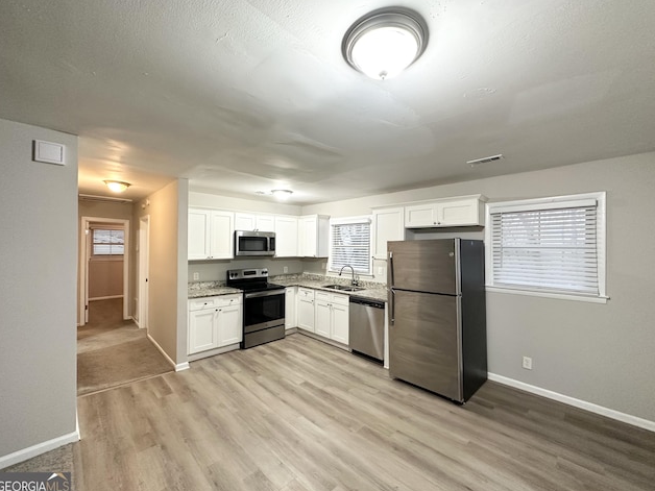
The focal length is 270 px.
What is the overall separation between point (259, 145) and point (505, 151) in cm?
225

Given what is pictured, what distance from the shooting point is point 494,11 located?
3.46ft

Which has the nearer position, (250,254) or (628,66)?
(628,66)

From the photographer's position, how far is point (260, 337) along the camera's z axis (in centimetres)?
456

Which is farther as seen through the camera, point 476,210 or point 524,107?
point 476,210

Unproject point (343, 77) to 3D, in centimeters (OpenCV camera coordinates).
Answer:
(9, -89, 146)

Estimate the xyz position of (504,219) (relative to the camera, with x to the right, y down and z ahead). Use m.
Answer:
(2.21, -0.32, 3.41)

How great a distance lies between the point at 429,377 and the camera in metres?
3.11

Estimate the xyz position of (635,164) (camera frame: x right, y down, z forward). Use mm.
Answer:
(2915, -769, 2578)

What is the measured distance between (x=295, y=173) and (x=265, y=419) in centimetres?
265

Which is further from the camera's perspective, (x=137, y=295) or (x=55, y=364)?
(x=137, y=295)

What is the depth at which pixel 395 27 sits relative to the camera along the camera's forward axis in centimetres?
109

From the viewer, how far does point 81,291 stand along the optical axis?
221 inches

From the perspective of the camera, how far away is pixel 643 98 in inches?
63.7

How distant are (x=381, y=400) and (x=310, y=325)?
223cm

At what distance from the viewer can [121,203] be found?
5.95 meters

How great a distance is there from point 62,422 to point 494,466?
345 cm

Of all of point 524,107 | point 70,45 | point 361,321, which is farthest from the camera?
point 361,321

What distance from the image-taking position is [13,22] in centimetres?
113

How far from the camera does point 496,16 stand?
107cm

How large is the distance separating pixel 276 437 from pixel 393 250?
7.71ft

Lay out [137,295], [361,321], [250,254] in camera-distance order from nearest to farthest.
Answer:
[361,321]
[250,254]
[137,295]

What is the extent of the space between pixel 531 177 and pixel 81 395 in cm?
558
